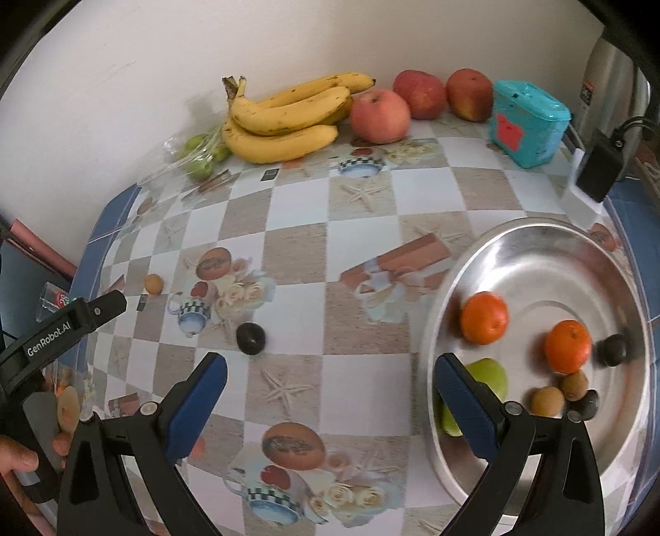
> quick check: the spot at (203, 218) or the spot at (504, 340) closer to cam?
The spot at (504, 340)
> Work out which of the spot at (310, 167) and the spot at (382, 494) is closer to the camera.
The spot at (382, 494)
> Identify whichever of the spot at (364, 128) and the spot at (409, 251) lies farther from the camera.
The spot at (364, 128)
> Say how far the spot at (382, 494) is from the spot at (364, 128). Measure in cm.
34.5 cm
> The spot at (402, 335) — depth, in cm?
18.0 cm
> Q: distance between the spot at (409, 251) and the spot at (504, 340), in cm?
10.8 cm
